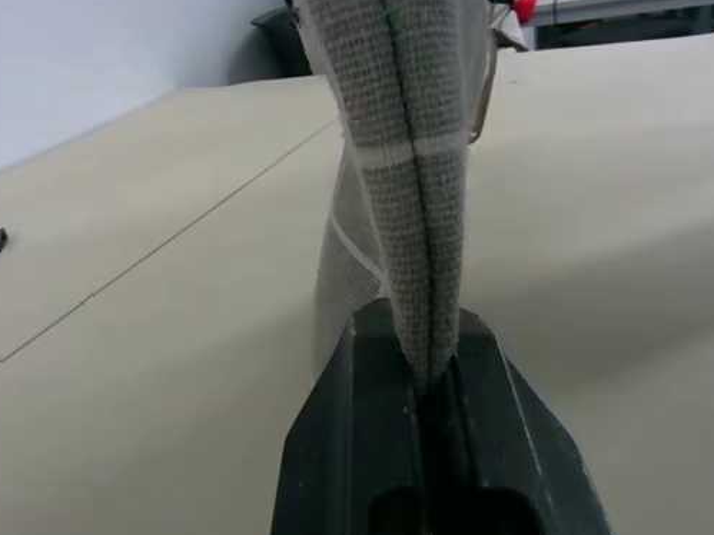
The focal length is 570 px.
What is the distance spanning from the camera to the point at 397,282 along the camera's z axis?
2.60 inches

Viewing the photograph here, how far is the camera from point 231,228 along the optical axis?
0.372 metres

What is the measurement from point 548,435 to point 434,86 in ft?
0.133

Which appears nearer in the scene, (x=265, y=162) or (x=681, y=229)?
(x=681, y=229)

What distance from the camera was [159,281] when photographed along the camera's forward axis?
0.327m

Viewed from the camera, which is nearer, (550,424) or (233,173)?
(550,424)

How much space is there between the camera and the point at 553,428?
0.204ft

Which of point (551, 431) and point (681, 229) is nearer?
point (551, 431)

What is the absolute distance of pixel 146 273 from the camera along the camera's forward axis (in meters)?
0.338

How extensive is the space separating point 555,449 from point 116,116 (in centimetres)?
83.8

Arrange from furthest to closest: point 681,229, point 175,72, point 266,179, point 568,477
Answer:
point 175,72
point 266,179
point 681,229
point 568,477

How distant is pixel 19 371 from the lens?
0.274 meters

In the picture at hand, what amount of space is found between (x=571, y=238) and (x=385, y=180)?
0.758 ft

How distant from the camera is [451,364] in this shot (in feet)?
0.225

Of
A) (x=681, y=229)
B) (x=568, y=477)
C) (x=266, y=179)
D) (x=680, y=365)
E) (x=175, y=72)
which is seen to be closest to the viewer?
(x=568, y=477)

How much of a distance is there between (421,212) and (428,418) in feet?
0.083

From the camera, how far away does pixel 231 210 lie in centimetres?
39.6

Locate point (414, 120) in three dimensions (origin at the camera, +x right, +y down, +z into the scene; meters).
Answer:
(0.006, -0.016, 0.063)

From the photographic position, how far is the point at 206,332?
0.267m

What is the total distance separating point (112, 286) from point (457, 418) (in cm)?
31.1

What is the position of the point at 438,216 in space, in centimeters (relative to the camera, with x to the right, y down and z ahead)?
(0.9, -0.6, 6.4)

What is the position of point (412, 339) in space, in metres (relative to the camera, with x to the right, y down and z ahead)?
(0.007, 0.009, 0.068)
